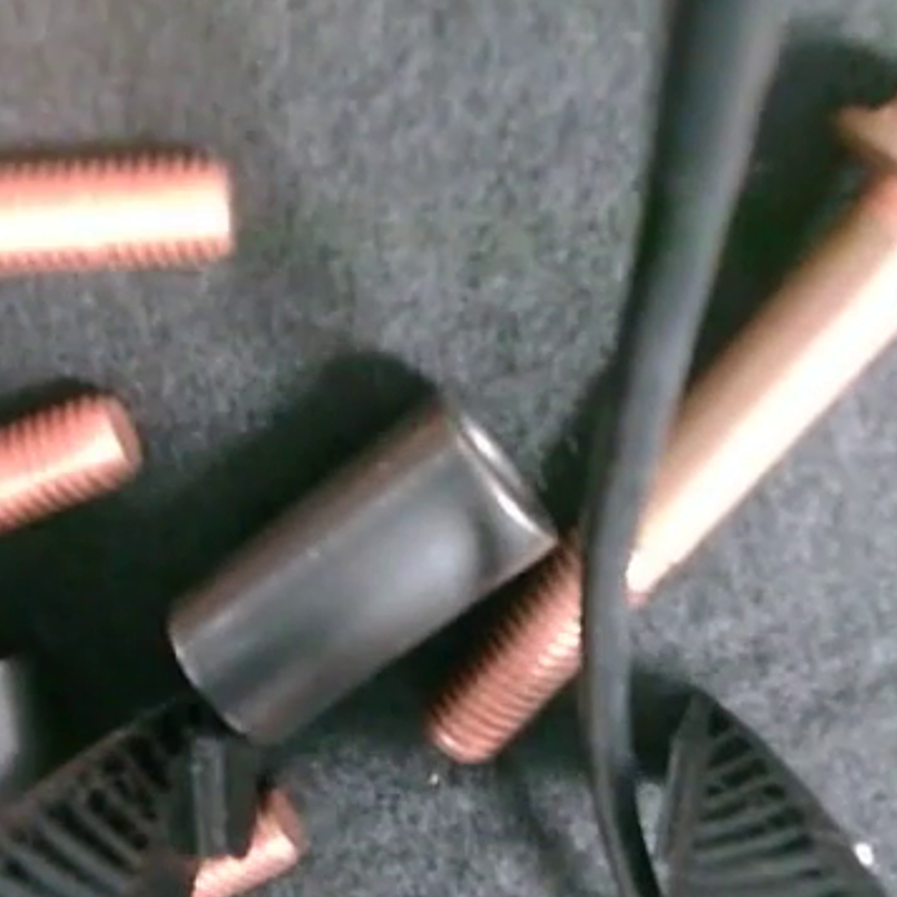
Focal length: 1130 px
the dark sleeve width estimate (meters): 0.019
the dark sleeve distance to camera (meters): 0.113
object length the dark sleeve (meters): 0.040
